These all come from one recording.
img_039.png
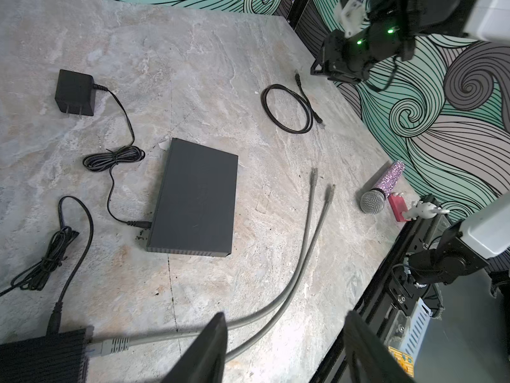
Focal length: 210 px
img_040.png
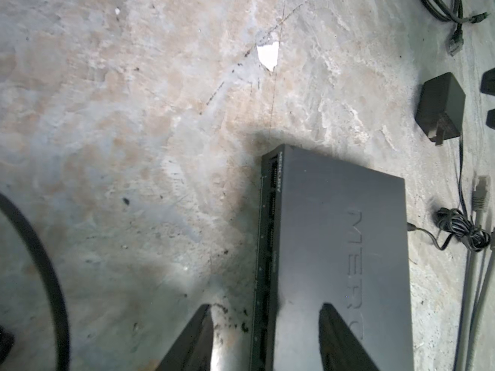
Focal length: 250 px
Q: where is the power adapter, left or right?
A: Right
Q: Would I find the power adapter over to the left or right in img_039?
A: Left
